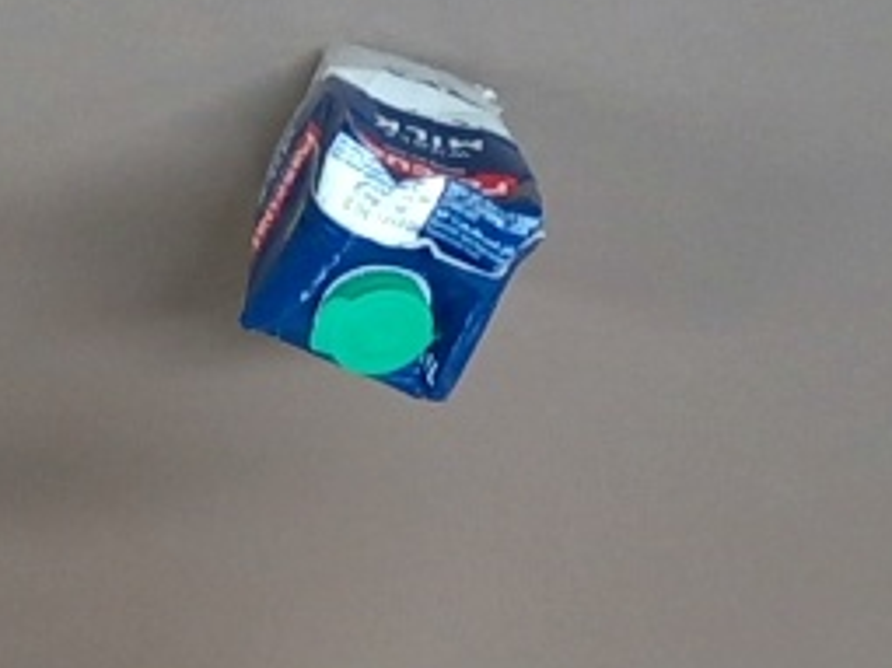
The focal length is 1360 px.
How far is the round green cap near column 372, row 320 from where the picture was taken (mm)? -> Approximately 380 mm
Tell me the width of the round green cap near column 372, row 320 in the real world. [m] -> Approximately 0.034 m
